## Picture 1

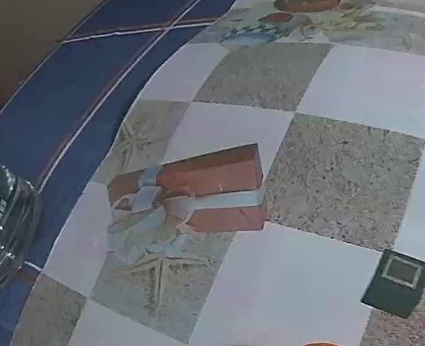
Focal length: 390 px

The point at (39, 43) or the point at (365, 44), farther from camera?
point at (39, 43)
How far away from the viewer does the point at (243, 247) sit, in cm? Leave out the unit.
16.6
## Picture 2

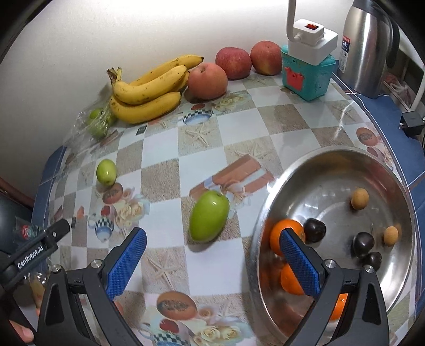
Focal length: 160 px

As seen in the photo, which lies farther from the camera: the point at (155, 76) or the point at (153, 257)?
point at (155, 76)
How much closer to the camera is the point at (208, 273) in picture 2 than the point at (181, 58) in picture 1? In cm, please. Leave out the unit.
11.2
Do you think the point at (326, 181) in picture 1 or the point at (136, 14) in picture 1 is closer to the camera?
point at (326, 181) in picture 1
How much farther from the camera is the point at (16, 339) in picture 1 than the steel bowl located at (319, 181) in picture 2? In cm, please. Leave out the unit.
3.4
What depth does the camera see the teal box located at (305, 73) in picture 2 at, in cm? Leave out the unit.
17.9
